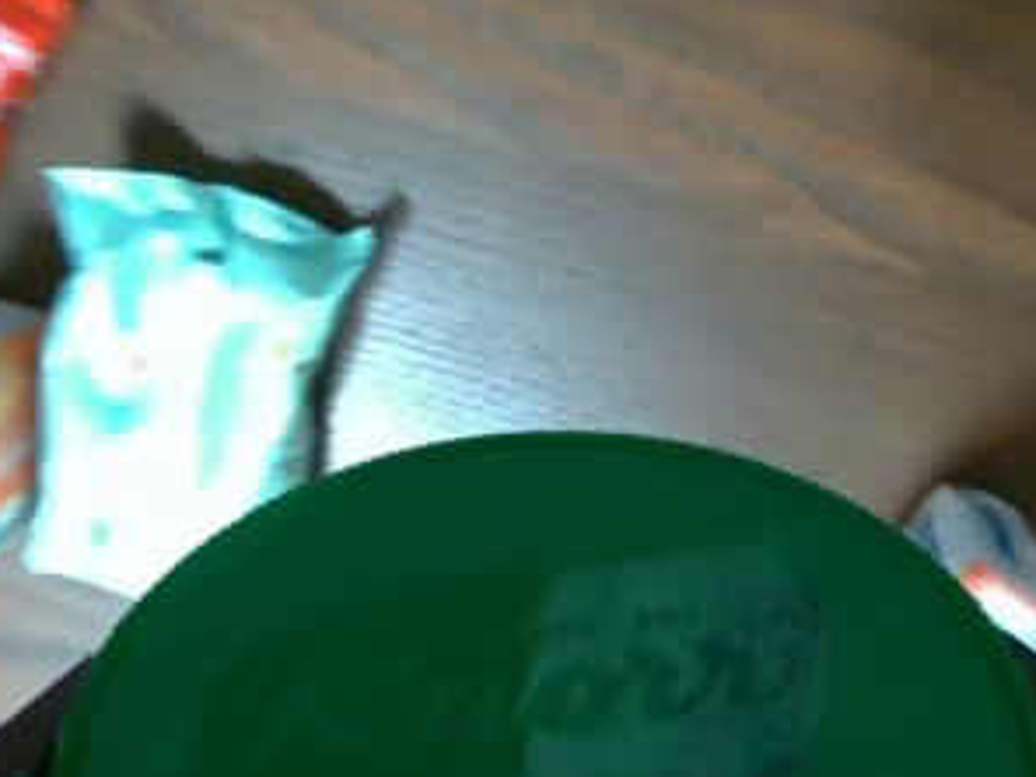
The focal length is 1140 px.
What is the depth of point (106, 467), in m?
0.299
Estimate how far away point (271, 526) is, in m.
0.088
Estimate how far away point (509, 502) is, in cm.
8.9
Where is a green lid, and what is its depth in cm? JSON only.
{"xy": [558, 705], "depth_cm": 7.5}
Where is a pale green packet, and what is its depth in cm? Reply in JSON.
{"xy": [208, 285], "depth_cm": 28.3}
